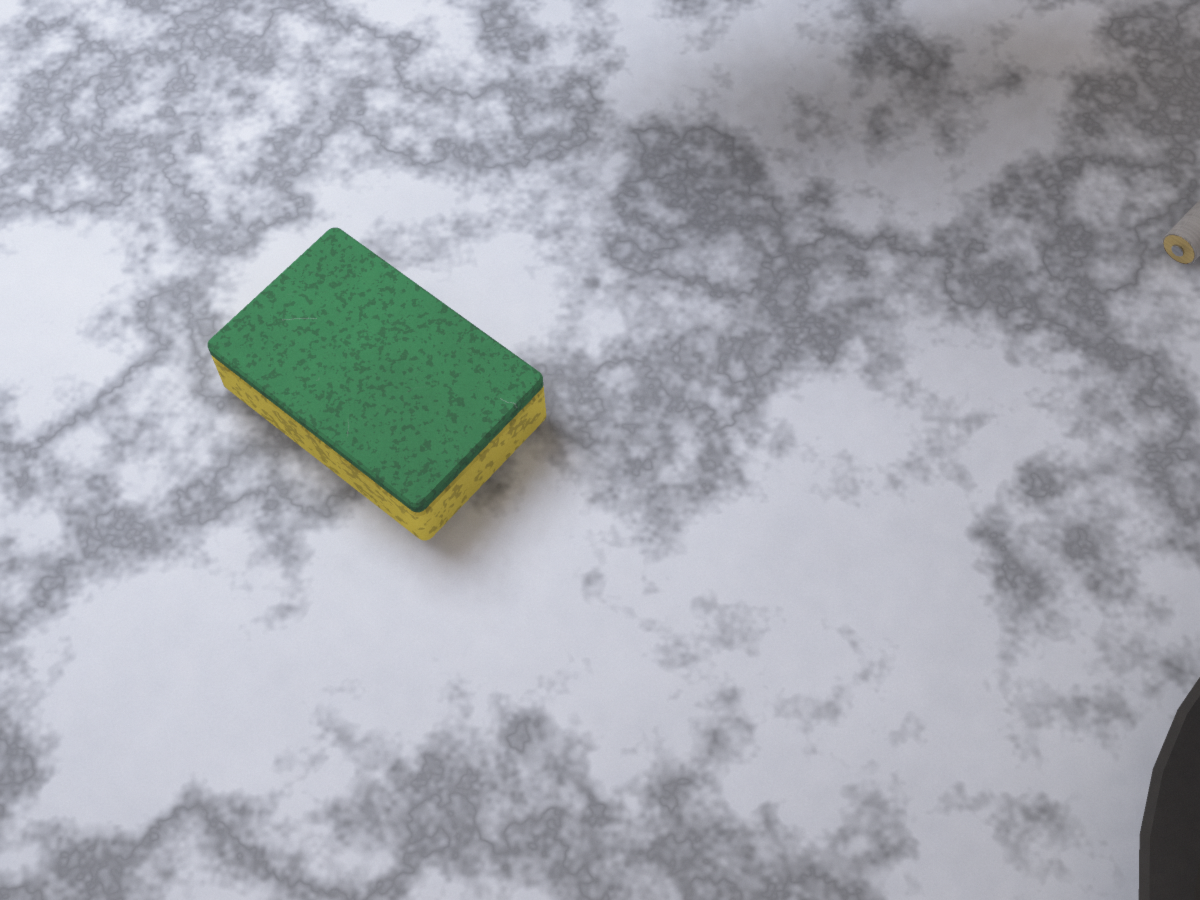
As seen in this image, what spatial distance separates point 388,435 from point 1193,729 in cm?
27.3

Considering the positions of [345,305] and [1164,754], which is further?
[345,305]

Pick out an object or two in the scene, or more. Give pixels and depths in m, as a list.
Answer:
- sponge [380, 381]: 0.598 m

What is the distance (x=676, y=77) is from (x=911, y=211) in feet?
0.36

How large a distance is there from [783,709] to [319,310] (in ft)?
0.69

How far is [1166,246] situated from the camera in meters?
0.65

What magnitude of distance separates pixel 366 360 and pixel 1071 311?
257 mm

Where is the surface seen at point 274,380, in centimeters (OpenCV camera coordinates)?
(-11.2, -2.4, 59.9)

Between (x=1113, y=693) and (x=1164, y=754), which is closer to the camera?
(x=1164, y=754)

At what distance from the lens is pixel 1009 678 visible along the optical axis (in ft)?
1.89

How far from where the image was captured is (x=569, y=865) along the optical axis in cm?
54.8

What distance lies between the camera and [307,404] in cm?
59.5

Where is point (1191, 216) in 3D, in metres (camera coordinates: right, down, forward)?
(0.218, -0.086, 0.643)

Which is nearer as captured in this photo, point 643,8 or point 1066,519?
point 1066,519

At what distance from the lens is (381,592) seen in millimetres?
593

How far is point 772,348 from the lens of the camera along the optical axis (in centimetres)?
63.5

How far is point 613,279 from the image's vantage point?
0.65 m

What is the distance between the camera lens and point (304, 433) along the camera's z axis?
602mm
